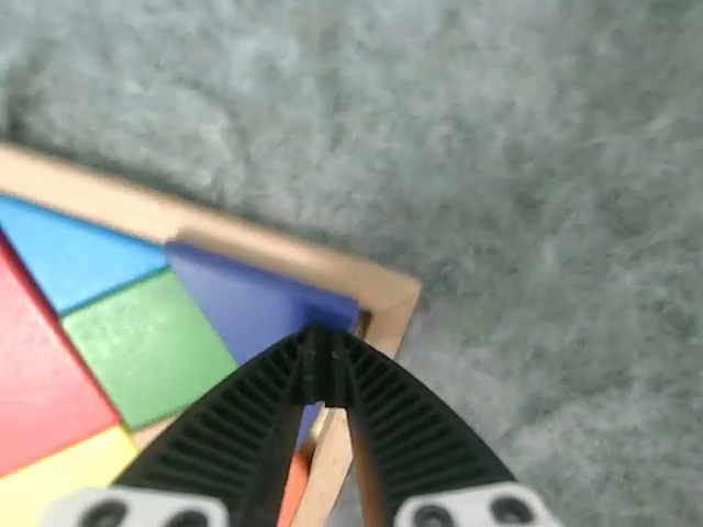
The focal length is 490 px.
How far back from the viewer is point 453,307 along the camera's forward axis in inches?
5.36

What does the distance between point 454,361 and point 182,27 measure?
110mm

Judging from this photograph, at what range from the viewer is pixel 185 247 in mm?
121

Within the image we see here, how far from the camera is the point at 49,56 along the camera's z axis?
11.6 cm

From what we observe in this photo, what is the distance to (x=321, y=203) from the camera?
5.02 inches

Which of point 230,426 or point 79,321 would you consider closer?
point 230,426

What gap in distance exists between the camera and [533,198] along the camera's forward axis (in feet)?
0.42

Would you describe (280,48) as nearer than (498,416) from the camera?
Yes

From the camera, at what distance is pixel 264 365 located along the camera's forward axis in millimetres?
108

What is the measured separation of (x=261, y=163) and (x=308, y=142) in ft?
0.04

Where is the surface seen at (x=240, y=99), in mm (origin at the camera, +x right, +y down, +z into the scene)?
(-29, -40, 119)

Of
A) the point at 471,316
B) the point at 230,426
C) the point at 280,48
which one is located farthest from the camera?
the point at 471,316

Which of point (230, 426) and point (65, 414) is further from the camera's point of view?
point (65, 414)

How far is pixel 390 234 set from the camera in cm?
13.0

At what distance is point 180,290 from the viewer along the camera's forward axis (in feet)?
0.41

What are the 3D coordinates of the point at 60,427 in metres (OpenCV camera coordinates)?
(-0.081, 0.044, 0.134)

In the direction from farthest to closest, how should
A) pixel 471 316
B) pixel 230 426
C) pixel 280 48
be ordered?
pixel 471 316 → pixel 280 48 → pixel 230 426

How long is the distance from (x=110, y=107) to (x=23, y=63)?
0.02 m

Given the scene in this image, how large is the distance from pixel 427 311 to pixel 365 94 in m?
0.06

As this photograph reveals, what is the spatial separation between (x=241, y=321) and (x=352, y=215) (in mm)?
39

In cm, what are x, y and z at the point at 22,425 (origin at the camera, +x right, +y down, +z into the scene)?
(-9.1, 4.4, 13.3)

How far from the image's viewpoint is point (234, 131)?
0.12 metres

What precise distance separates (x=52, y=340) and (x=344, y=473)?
0.280 ft
